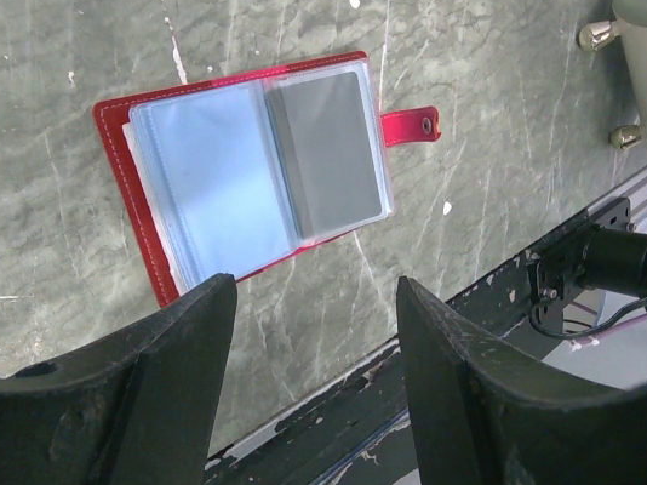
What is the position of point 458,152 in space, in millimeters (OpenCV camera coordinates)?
(103, -69, 356)

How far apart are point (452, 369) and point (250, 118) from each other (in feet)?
0.621

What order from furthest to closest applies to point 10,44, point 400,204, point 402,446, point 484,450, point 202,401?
1. point 402,446
2. point 400,204
3. point 10,44
4. point 202,401
5. point 484,450

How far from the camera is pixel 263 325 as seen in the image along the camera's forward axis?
0.278 metres

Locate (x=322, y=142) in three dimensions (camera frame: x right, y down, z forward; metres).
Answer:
(0.000, -0.055, 0.262)

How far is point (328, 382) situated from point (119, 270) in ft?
0.512

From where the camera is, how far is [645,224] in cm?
59.0

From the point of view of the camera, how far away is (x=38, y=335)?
0.687ft

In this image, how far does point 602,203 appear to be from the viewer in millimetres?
513

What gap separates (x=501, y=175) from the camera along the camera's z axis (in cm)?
39.2

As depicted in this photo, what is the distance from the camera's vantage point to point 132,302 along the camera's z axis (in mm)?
231

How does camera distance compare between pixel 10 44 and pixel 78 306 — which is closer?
pixel 10 44

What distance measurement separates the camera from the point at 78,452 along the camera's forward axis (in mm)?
62

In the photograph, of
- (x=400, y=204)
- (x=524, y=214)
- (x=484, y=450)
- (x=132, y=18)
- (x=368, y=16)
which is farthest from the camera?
(x=524, y=214)

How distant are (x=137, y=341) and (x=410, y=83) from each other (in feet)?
0.897

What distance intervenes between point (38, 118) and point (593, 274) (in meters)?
0.476

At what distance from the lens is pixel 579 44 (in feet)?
1.428

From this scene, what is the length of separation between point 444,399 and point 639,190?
2.005ft

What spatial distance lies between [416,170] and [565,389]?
0.281 m

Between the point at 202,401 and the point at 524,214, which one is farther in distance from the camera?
the point at 524,214

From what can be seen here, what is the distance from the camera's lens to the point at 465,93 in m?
0.351

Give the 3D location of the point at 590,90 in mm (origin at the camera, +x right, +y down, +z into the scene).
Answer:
(268, -152, 461)
